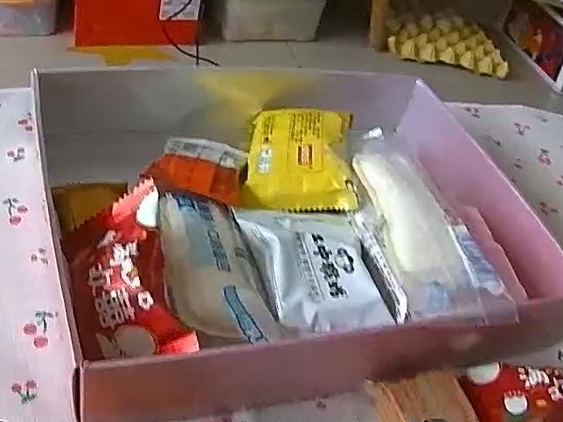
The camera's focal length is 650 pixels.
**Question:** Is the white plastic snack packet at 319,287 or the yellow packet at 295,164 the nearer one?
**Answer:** the white plastic snack packet

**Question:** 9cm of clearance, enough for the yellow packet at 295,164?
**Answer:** yes

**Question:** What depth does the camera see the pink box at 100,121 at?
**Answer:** 14.3in

